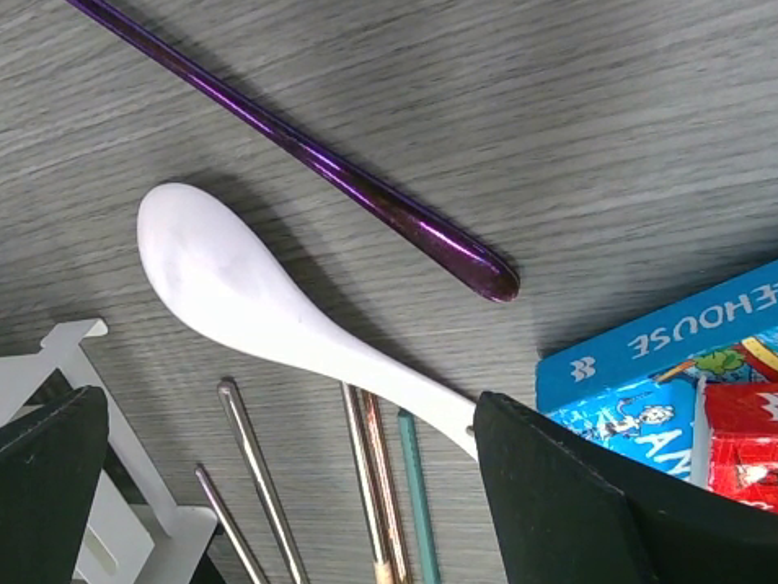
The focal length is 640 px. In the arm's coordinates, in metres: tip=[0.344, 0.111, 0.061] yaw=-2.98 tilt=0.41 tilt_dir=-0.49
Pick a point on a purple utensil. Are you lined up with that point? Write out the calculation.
Purple utensil: at (444, 242)
Spot straight below the gripper: (330, 319)
Gap right in the picture ≈ 0.026 m
Gap up in the picture ≈ 0.025 m
Picture right, in the arm's axes = (cos(yaw), sin(yaw)) = (cos(-2.98), sin(-2.98)) = (-0.987, -0.161)
Picture up, in the arm's axes = (-sin(yaw), cos(yaw)) = (0.161, -0.987)
Move = gap right × picture right + gap up × picture up = 0.026 × (-0.987, -0.161) + 0.025 × (0.161, -0.987) = (-0.022, -0.029) m
New position = tip + move = (0.344, 0.111) + (-0.022, -0.029) = (0.322, 0.082) m
Length of the move = √((-0.022)² + (-0.029)²) = 0.036 m
Lined up (within 0.02 m)? 0.036 ≥ 0.02, so no
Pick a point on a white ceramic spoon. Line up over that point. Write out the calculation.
White ceramic spoon: at (216, 274)
Spot straight below the gripper: (330, 319)
Gap right in the picture ≈ -0.030 m
Gap up in the picture ≈ 0.012 m
Picture right, in the arm's axes = (cos(yaw), sin(yaw)) = (cos(-2.98), sin(-2.98)) = (-0.987, -0.161)
Picture up, in the arm's axes = (-sin(yaw), cos(yaw)) = (0.161, -0.987)
Move = gap right × picture right + gap up × picture up = -0.030 × (-0.987, -0.161) + 0.012 × (0.161, -0.987) = (0.032, -0.007) m
New position = tip + move = (0.344, 0.111) + (0.032, -0.007) = (0.376, 0.104) m
Length of the move = √(0.032² + (-0.007)²) = 0.033 m
Lined up to begin with (within 0.02 m)? 0.033 ≥ 0.02, so no
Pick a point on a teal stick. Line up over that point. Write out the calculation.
Teal stick: at (406, 424)
Spot straight below the gripper: (330, 319)
Gap right in the picture ≈ 0.023 m
Gap up in the picture ≈ -0.042 m
Picture right, in the arm's axes = (cos(yaw), sin(yaw)) = (cos(-2.98), sin(-2.98)) = (-0.987, -0.161)
Picture up, in the arm's axes = (-sin(yaw), cos(yaw)) = (0.161, -0.987)
Move = gap right × picture right + gap up × picture up = 0.023 × (-0.987, -0.161) + (-0.042) × (0.161, -0.987) = (-0.029, 0.038) m
New position = tip + move = (0.344, 0.111) + (-0.029, 0.038) = (0.315, 0.149) m
Length of the move = √((-0.029)² + 0.038²) = 0.048 m
Lined up to begin with (within 0.02 m)? 0.048 ≥ 0.02, so no
